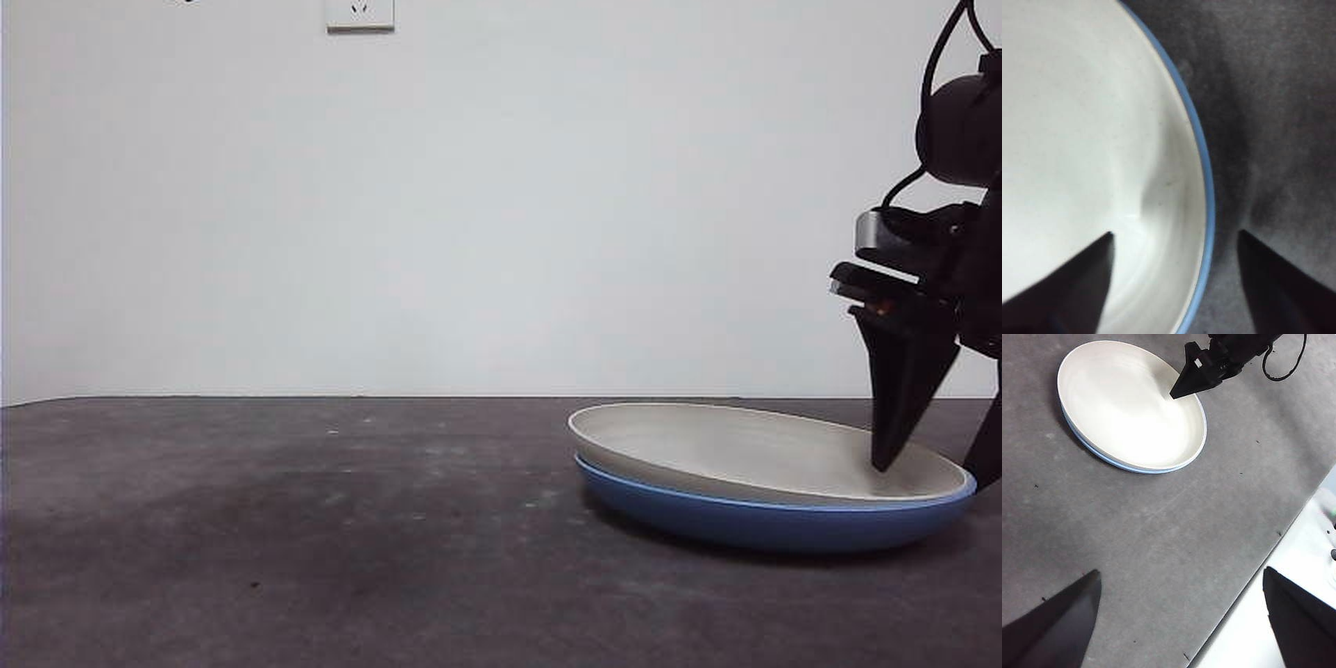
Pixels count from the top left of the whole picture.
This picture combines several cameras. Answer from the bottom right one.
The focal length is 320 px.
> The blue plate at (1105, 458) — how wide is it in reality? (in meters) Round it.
0.21 m
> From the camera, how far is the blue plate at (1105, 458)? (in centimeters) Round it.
38 cm
